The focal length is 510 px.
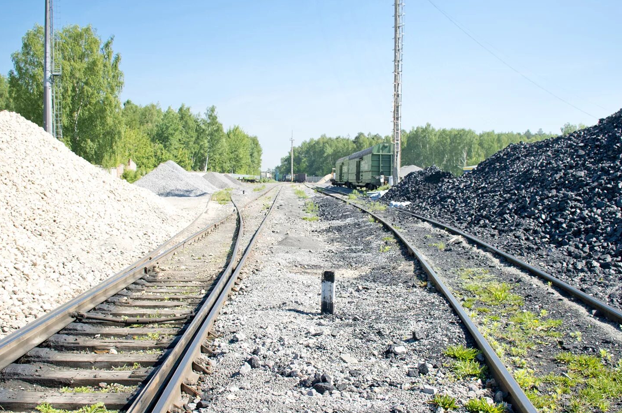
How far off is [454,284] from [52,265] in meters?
6.62

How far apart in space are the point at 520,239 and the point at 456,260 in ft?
8.23

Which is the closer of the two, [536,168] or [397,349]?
[397,349]

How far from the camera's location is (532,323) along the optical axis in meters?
6.11

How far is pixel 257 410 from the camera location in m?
3.87

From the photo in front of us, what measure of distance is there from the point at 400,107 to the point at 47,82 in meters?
19.7

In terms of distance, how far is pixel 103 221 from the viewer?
40.1 ft

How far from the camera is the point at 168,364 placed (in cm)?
431

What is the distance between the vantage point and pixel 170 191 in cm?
3348

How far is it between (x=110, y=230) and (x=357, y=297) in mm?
6965

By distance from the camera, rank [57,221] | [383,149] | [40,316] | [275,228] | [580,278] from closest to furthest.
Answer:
[40,316] < [580,278] < [57,221] < [275,228] < [383,149]

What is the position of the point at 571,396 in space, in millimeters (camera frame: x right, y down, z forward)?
(2170, 1586, 4221)

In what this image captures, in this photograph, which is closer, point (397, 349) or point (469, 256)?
point (397, 349)

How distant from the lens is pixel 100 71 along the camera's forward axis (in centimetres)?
3863

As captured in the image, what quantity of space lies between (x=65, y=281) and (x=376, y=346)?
17.2 feet

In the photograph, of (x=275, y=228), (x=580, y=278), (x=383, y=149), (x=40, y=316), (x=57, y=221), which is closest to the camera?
(x=40, y=316)

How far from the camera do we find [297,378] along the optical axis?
4.51 metres

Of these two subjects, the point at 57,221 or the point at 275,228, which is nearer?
the point at 57,221

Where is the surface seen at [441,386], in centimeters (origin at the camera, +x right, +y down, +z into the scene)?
(111, 153, 432)

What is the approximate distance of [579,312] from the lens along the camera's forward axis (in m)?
6.62

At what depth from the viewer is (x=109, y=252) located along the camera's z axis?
34.3 feet

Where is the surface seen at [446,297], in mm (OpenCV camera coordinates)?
(1870, 1257, 7034)

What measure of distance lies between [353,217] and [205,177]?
40.2 metres
